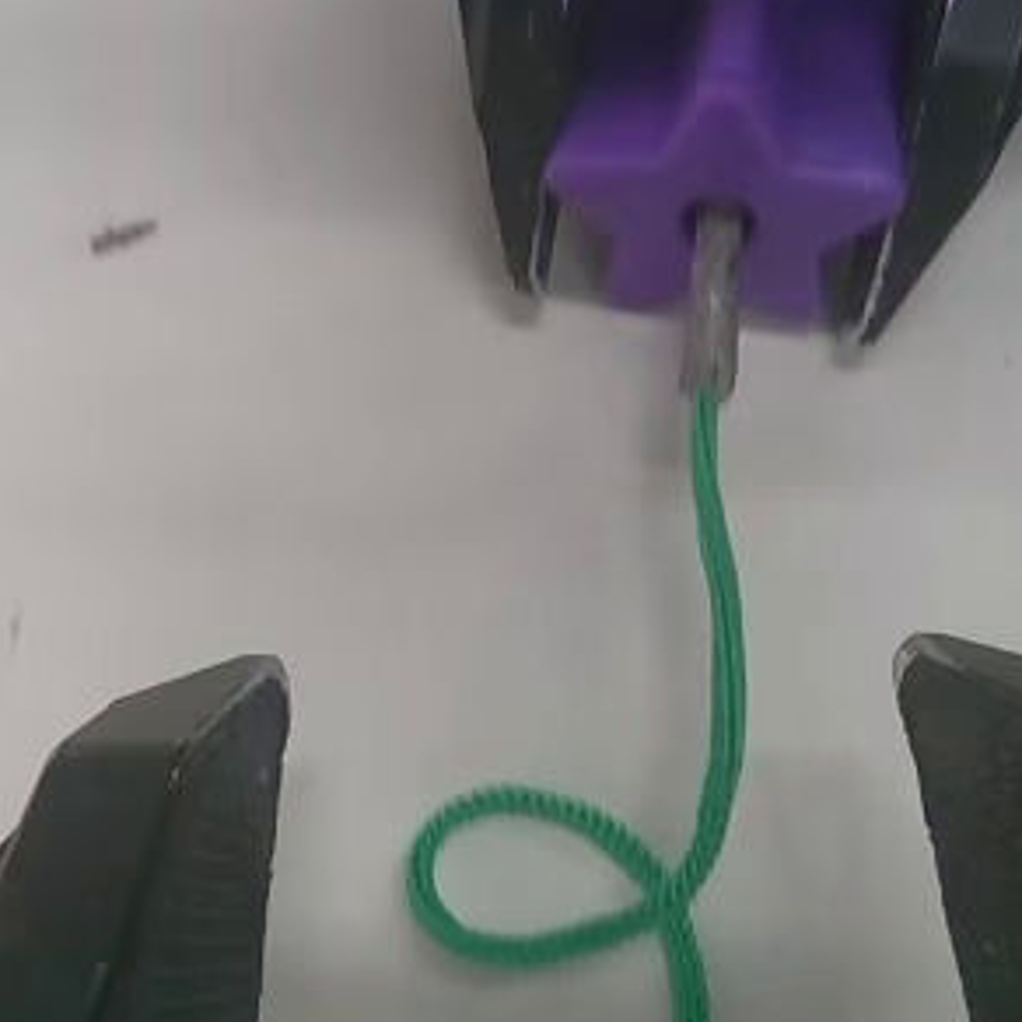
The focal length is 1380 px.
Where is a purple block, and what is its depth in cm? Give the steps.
Pixel: (740, 89)
Edges: (591, 61), (902, 157)
Size in pixels = √((902 - 591)² + (157 - 61)²) = 325 px
Physical size ≈ 3.0 cm
Depth = focal length · physical size / size in pixels = 1380 · 3.0 / 325 = 12.7 cm
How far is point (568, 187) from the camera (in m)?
0.13
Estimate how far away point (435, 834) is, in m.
0.11
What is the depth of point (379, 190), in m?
0.15
